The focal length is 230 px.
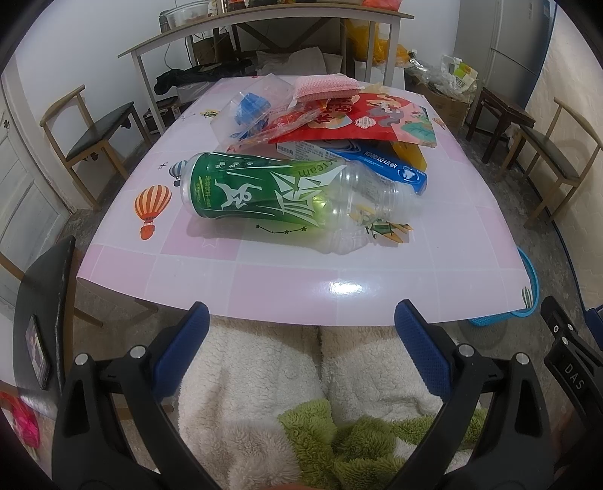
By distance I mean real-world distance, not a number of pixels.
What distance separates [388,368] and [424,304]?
7.3 centimetres

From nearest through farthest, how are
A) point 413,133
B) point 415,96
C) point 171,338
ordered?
1. point 171,338
2. point 413,133
3. point 415,96

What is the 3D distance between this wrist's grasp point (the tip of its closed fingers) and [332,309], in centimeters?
7.0

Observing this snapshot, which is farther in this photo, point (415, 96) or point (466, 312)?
point (415, 96)

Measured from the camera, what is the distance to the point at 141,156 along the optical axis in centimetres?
122.7

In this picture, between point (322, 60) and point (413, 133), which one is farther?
point (322, 60)

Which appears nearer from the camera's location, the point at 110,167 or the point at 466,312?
the point at 466,312

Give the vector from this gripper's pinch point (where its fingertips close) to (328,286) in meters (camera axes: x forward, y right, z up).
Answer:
(0.072, 0.023, -0.006)

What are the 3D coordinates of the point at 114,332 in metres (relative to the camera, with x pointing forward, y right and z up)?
(0.630, -0.741, -0.361)

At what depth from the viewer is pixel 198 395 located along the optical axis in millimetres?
166

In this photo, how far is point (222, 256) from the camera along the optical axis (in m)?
0.223

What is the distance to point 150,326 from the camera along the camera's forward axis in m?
0.662

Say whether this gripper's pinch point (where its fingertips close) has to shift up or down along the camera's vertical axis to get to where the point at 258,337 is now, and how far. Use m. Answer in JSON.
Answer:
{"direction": "down", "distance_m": 0.058}

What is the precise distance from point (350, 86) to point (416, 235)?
20.0 cm

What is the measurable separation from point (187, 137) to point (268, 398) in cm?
43.6

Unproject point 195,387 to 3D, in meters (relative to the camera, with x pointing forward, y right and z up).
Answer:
(0.173, -0.104, -0.141)

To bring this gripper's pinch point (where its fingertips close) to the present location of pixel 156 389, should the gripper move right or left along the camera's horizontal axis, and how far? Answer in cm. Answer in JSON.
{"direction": "left", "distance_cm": 4.7}

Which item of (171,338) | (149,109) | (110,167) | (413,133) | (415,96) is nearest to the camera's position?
(171,338)

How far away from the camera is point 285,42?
4.131 feet

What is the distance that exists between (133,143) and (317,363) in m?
1.868

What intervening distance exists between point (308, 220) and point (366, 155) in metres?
0.121

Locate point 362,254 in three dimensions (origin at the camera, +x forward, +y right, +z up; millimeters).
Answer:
(221, 57, -13)

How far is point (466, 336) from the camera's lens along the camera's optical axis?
580mm

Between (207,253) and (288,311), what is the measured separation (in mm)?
104

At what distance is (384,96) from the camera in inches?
11.17

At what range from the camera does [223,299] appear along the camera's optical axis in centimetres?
19.8

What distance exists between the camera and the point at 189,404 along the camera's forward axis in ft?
0.525
